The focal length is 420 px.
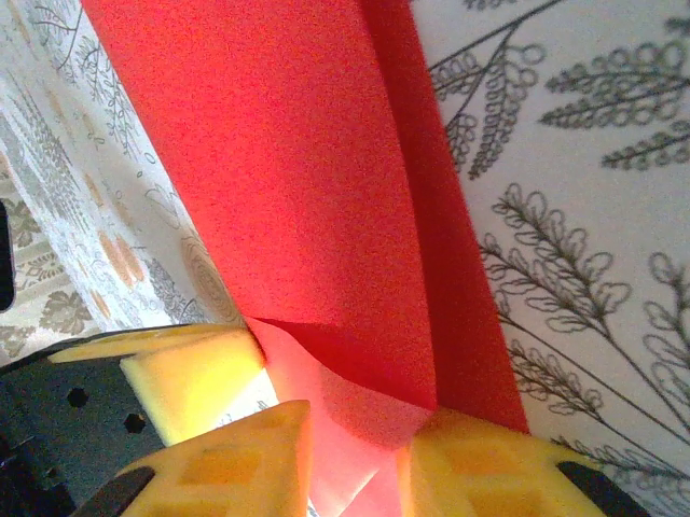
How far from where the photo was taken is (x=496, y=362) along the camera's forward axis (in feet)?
0.222

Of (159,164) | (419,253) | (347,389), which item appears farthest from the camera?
(159,164)

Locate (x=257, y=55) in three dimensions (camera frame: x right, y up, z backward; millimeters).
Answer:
(-16, 35, -73)

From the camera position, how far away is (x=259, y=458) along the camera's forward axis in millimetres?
68

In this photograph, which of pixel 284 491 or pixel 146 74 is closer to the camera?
pixel 284 491

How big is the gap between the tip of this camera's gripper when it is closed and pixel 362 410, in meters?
0.005

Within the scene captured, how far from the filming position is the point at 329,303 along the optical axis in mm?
92

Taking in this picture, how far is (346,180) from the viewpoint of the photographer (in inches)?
2.82

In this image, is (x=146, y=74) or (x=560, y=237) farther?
(x=146, y=74)

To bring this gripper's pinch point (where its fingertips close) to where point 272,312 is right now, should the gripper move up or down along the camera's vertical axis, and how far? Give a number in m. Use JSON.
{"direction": "up", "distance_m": 0.021}

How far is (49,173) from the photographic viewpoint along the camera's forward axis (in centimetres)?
29.7

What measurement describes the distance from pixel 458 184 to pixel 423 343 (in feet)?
0.101

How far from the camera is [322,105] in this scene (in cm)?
6.8

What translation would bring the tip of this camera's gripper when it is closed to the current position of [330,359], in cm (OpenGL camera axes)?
(-0.5, 1.1, -0.8)

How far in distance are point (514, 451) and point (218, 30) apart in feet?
0.294

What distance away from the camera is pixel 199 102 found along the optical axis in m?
0.094

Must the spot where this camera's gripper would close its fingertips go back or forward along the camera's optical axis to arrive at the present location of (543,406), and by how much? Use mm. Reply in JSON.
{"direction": "back", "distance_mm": 28}

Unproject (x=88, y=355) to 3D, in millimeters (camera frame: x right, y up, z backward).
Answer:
(-78, -30, -126)

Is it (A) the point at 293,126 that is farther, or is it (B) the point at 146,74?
(B) the point at 146,74

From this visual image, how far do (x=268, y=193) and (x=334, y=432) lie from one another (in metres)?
0.066

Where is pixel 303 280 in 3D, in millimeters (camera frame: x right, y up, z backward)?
(-10, -5, -96)

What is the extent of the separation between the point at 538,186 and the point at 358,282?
0.130 ft

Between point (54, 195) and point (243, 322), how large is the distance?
272 mm

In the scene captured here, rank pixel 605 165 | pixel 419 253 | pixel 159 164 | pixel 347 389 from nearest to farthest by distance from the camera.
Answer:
pixel 605 165, pixel 419 253, pixel 347 389, pixel 159 164

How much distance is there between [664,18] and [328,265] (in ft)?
0.207

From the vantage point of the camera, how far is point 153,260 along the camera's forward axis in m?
0.195

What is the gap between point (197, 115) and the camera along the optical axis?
0.097m
